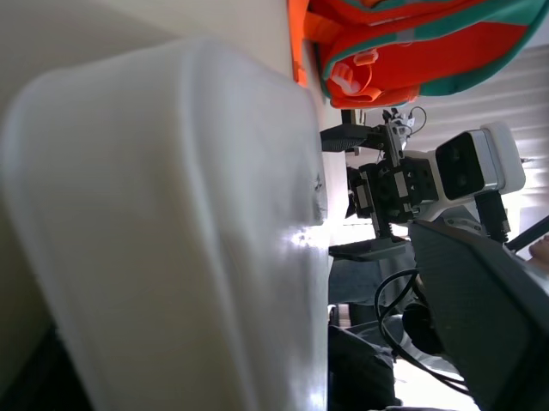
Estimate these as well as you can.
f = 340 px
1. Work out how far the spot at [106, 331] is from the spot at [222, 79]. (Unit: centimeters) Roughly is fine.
6 centimeters
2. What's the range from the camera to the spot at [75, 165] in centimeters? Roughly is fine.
7 centimeters
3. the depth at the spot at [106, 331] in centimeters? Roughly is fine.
7 centimeters
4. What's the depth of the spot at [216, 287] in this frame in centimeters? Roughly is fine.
7 centimeters
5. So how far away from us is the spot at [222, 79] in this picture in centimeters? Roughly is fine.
8 centimeters
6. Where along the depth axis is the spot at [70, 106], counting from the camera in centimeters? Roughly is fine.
7 centimeters
